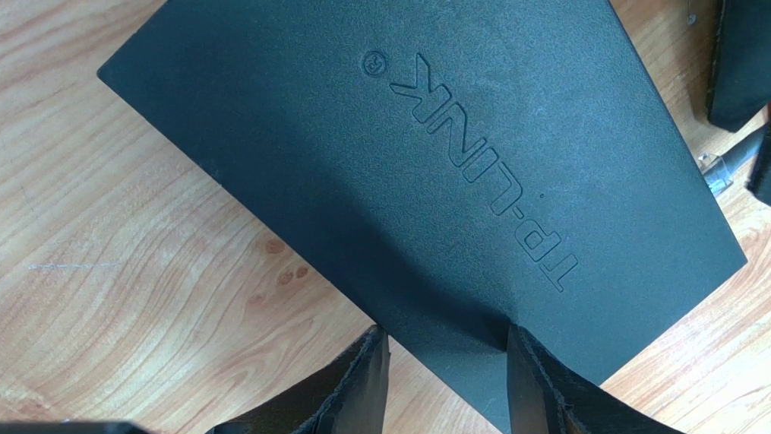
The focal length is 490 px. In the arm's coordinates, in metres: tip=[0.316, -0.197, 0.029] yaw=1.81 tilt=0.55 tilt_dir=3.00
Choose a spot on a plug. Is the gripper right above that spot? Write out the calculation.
Plug: at (716, 171)
Where the gripper would land: (447, 341)
Error right in the picture: about 0.086 m
Error up in the picture: about 0.048 m
Picture right, in the arm's axes = (cos(yaw), sin(yaw)) = (cos(1.81), sin(1.81)) = (-0.237, 0.972)
Picture up, in the arm's axes = (-sin(yaw), cos(yaw)) = (-0.972, -0.237)
Move = error right * picture right + error up * picture up = 0.086 * (-0.237, 0.972) + 0.048 * (-0.972, -0.237) = (-0.067, 0.072) m
Target = tip + move = (0.316, -0.197) + (-0.067, 0.072) = (0.249, -0.125) m
Distance to move = sqrt((-0.067)^2 + 0.072^2) = 0.098 m
Lined up (within 0.02 m)? 0.098 >= 0.02, so no
